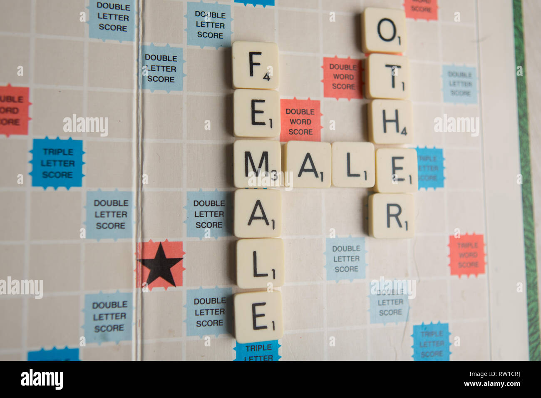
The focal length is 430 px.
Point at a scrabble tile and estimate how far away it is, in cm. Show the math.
Location: (258, 316)
Edges: (249, 342), (266, 291)
Size in pixels = √((266 - 249)² + (342 - 291)²) = 54 px
Physical size ≈ 2.0 cm
Distance from the camera = focal length × physical size / size in pixels = 430 × 2.0 / 54 = 15.9 cm
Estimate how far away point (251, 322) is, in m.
0.157
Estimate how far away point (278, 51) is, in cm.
16.5
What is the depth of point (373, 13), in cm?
17.1
